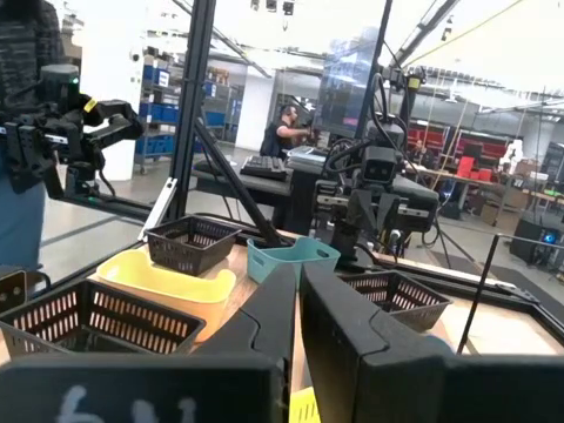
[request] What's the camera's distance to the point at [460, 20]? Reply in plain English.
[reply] The estimated depth of the point at [460, 20] from the camera is 4.917 meters.
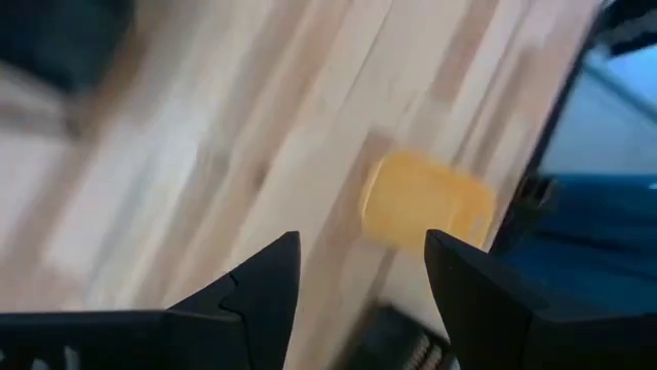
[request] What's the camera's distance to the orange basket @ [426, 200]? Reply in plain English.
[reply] The estimated depth of the orange basket @ [426, 200] from the camera is 0.446 meters.
